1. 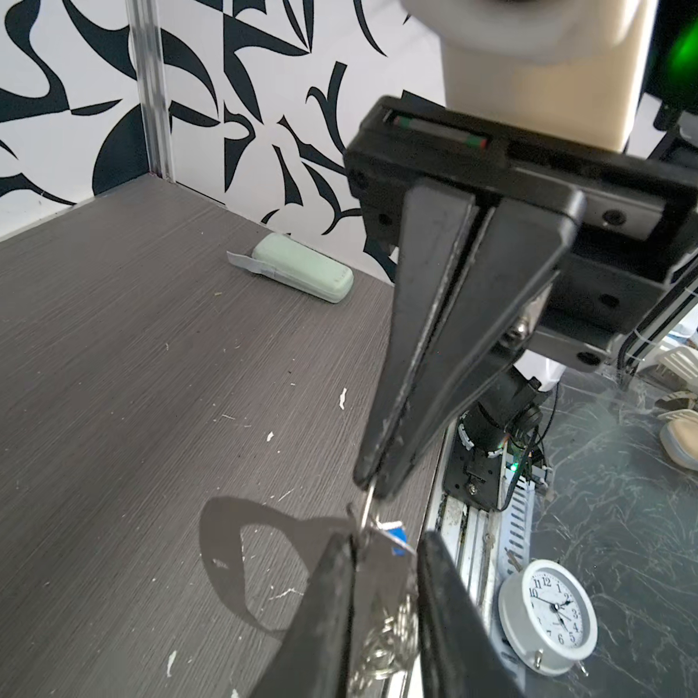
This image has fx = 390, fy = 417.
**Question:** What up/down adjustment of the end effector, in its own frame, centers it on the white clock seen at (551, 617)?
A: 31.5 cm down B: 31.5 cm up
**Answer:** A

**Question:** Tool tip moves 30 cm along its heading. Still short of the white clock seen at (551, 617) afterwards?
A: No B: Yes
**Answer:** A

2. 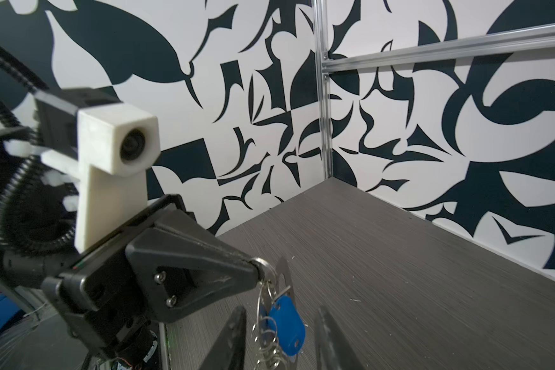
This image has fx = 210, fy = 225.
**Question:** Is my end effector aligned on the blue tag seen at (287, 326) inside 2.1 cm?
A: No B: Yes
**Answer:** A

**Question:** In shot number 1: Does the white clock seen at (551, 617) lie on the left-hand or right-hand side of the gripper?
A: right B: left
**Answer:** A

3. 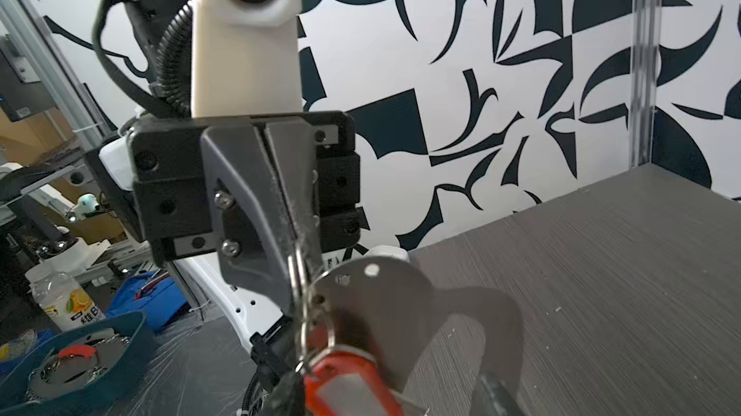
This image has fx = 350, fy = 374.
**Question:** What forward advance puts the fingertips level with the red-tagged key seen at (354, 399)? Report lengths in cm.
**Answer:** 0.7 cm.

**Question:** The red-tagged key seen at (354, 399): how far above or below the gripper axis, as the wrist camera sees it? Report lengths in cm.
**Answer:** 1.5 cm down.

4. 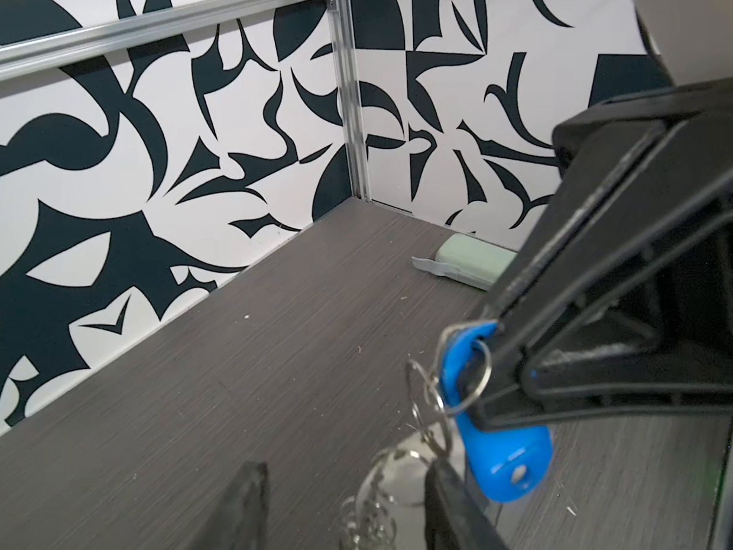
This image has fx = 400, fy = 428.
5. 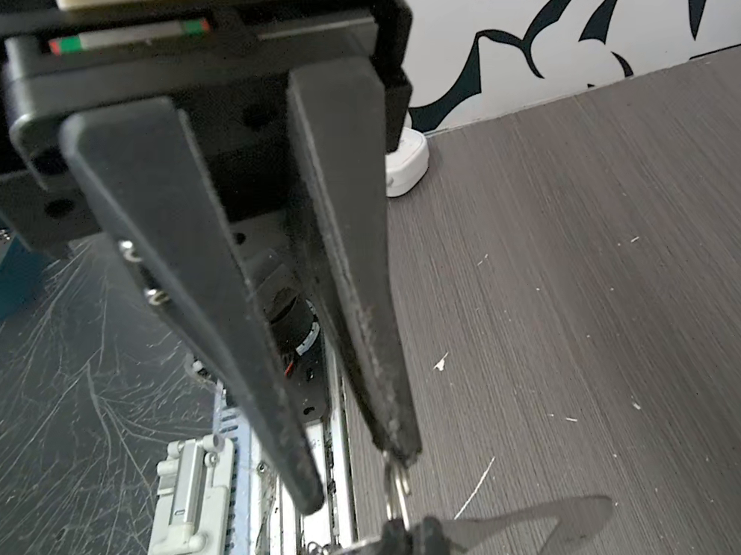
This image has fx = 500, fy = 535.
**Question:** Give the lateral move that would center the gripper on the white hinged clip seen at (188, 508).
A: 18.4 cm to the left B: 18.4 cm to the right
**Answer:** A

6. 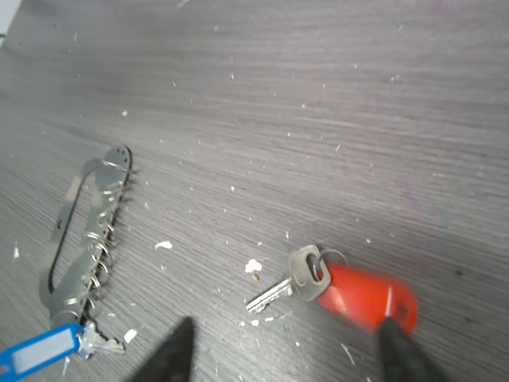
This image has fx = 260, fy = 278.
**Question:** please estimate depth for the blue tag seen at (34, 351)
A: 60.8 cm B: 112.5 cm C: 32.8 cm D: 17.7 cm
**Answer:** D

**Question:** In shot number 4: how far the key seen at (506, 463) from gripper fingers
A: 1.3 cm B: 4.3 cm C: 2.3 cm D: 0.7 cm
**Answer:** B

